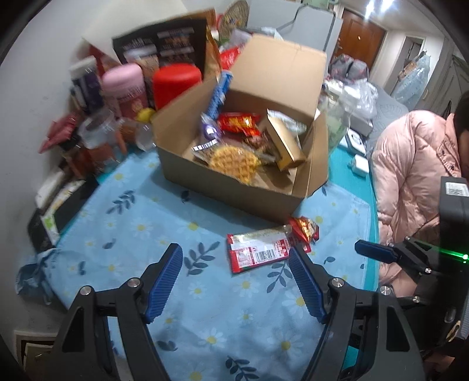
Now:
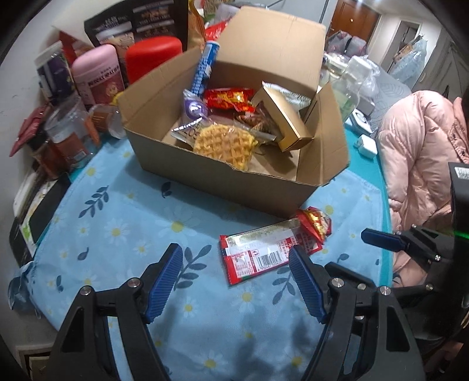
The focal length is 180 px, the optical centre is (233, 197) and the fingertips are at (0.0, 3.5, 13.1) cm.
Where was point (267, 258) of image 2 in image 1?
[264, 254]
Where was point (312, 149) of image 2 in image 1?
[304, 169]
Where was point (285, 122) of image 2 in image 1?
[282, 147]
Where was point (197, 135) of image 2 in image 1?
[212, 154]
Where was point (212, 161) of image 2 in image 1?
[224, 176]
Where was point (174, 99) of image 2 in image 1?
[193, 121]
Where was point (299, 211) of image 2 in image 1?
[290, 218]
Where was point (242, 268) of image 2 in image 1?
[243, 260]
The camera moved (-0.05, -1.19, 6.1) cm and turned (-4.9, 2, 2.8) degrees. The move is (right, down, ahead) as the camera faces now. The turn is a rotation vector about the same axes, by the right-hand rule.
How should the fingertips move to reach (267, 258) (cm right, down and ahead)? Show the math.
Same point in image 1: (264, 254)
Lens distortion: small
Corrected for the turn = (264, 254) rotated by (4.9, -2, -2.8) degrees = (259, 236)
Disparity in y = 236 - 258 = -22 px
Pixels from centre = 236 - 197 = 39 px
Depth = (focal length * move down - pixels from centre * move ahead) / disparity = (180 * (-1.19) - 39 * 6.1) / (-22) = (-214.2 - 237.9) / (-22) = -452.1 / (-22) = 20.6 cm
Right of the camera: about 4.1 cm
Down from the camera: about 7.3 cm
From the fingertips = (right, down, depth) - fingertips = (4.1, 7.3, 20.6) - (0.0, 3.5, 13.1) = (4.1, 3.8, 7.5) cm
Would the fingertips close on that exact spot? no
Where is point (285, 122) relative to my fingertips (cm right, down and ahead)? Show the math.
Same point in image 1: (282, 147)
Lens distortion: too large to triangulate
Depth by eye: about 22.1 cm
Right of the camera: about 6.9 cm
Down from the camera: about -10.1 cm
From the fingertips = (right, down, depth) - fingertips = (6.9, -10.1, 22.1) - (0.0, 3.5, 13.1) = (6.9, -13.6, 9.0) cm
Would the fingertips close on that exact spot? no
